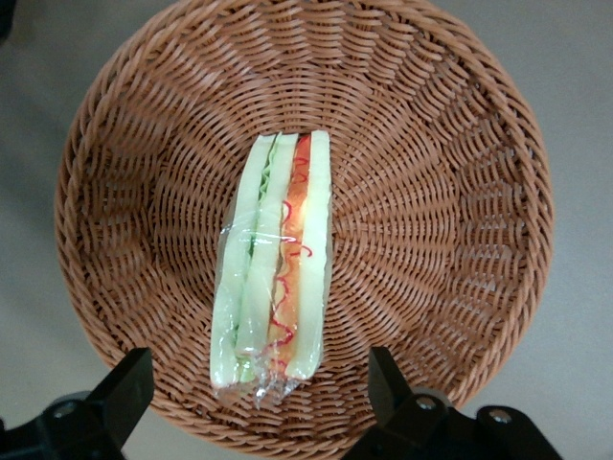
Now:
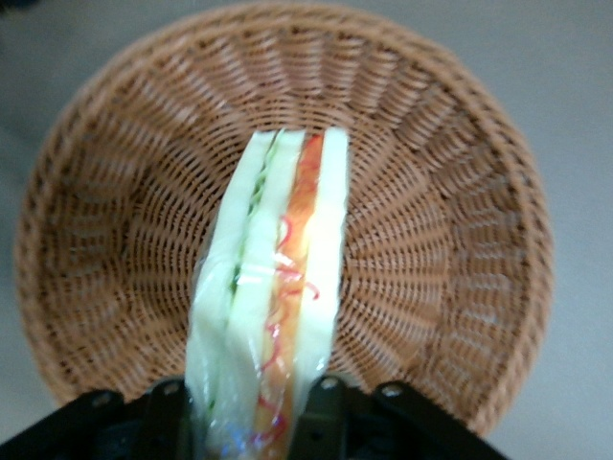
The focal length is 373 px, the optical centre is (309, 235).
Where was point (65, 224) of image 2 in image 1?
[99, 176]
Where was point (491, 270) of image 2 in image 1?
[494, 241]
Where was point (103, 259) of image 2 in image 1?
[132, 211]
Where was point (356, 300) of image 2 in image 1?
[364, 262]
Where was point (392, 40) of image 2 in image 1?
[411, 12]
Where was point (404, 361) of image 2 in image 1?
[406, 323]
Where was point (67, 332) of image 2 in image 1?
[99, 274]
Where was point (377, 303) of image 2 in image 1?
[384, 266]
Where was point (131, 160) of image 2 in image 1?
[160, 120]
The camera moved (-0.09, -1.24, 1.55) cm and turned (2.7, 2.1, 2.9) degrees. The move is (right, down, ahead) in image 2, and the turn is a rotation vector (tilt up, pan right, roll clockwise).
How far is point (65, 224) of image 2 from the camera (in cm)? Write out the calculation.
Match in image 1: (99, 176)
Lens distortion: small
With the camera's turn undone = (99, 176) rotated by (-2.7, -2.1, -2.9) degrees = (80, 204)
Disparity in y = 204 - 224 = -20 px
Pixels from centre = 204 - 235 = -31 px
Depth = (focal length * move down - pixels from centre * move ahead) / disparity = (373 * (-1.24) - (-31) * 1.55) / (-20) = (-462.52 - (-48.05)) / (-20) = -414.47 / (-20) = 20.7 cm
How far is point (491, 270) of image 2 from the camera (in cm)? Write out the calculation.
Match in image 1: (494, 241)
Lens distortion: small
With the camera's turn undone = (494, 241) rotated by (-2.7, -2.1, -2.9) degrees = (478, 249)
Disparity in y = 249 - 270 = -21 px
Pixels from centre = 249 - 235 = 14 px
Depth = (focal length * move down - pixels from centre * move ahead) / disparity = (373 * (-1.24) - 14 * 1.55) / (-21) = (-462.52 - 21.7) / (-21) = -484.22 / (-21) = 23.1 cm
